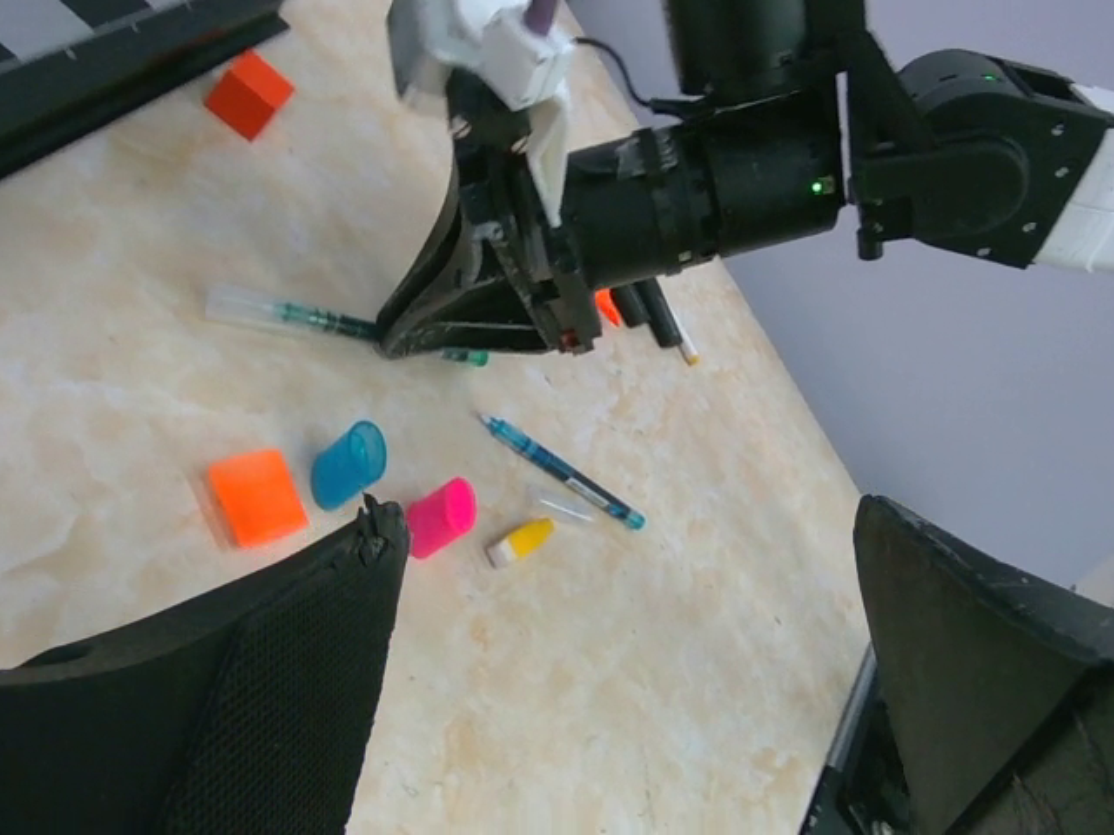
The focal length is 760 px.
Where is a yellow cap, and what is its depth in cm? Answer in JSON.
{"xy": [521, 541], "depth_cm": 35.7}
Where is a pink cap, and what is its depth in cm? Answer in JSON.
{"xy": [441, 515], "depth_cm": 30.8}
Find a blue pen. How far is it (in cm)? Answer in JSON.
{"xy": [561, 472], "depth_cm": 41.3}
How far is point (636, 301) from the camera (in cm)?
56.0
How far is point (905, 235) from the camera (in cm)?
27.4
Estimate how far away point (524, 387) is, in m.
0.433
